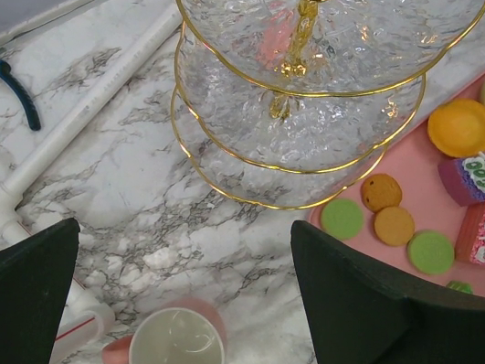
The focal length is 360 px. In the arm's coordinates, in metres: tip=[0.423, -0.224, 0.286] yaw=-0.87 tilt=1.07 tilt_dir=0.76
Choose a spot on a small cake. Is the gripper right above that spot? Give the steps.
Small cake: pixel (464, 176)
Where the gripper would land: (219, 243)
Error right in the image ≈ 0.249 m
Error up in the image ≈ 0.064 m
Image right, in the arm's axes = (cos(yaw), sin(yaw)) = (cos(-0.87), sin(-0.87)) = (0.645, -0.764)
Image up, in the arm's axes = (-sin(yaw), cos(yaw)) = (0.764, 0.645)
Move = error right × image right + error up × image up = 0.249 × (0.645, -0.764) + 0.064 × (0.764, 0.645) = (0.210, -0.149) m
Goal = tip + move = (0.423, -0.224) + (0.210, -0.149) = (0.633, -0.373) m
Distance to move = √(0.210² + (-0.149)²) = 0.257 m
Lined up (within 0.02 m)? 0.257 ≥ 0.02, so no
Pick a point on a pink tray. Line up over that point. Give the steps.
Pink tray: pixel (411, 162)
Where the gripper would land: (219, 243)
Error right in the image ≈ 0.214 m
Error up in the image ≈ 0.086 m
Image right, in the arm's axes = (cos(yaw), sin(yaw)) = (cos(-0.87), sin(-0.87)) = (0.645, -0.764)
Image up, in the arm's axes = (-sin(yaw), cos(yaw)) = (0.764, 0.645)
Move = error right × image right + error up × image up = 0.214 × (0.645, -0.764) + 0.086 × (0.764, 0.645) = (0.204, -0.108) m
Goal = tip + move = (0.423, -0.224) + (0.204, -0.108) = (0.627, -0.332) m
Distance to move = √(0.204² + (-0.108)²) = 0.231 m
Lined up to begin with (within 0.02 m)? 0.231 ≥ 0.02, so no
